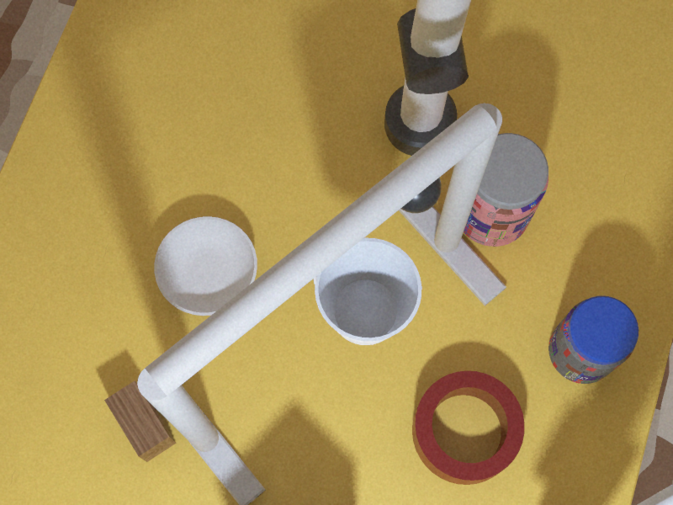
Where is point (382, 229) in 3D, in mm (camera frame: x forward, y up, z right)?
(1224, 26, 51)

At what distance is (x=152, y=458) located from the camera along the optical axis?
1151 mm

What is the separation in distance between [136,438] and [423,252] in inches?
14.37

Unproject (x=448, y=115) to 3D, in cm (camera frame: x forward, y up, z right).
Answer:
(122.6, 15.1, 12.4)

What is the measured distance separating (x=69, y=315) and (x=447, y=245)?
0.414 meters

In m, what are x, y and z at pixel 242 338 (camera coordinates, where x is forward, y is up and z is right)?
(1.189, -0.092, -0.100)

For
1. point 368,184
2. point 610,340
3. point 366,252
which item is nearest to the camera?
point 366,252

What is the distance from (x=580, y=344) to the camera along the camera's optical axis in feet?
3.531

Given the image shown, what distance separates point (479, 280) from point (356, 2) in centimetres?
36.6

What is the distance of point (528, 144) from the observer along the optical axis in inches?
43.71

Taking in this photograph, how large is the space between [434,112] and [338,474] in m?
0.392

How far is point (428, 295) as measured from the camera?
3.946ft

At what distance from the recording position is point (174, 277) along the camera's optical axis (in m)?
1.199

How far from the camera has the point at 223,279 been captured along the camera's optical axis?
47.38 inches

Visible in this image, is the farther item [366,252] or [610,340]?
[610,340]

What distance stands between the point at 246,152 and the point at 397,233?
19.3 centimetres

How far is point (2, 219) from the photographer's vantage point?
122.8cm

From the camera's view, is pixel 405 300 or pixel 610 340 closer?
pixel 405 300

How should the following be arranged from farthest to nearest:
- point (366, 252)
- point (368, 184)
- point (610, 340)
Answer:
point (368, 184) > point (610, 340) > point (366, 252)

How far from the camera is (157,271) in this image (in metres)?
1.177

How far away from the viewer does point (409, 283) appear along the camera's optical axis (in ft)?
3.147

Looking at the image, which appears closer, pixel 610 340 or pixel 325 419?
pixel 610 340

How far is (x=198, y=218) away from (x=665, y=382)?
112.4 cm
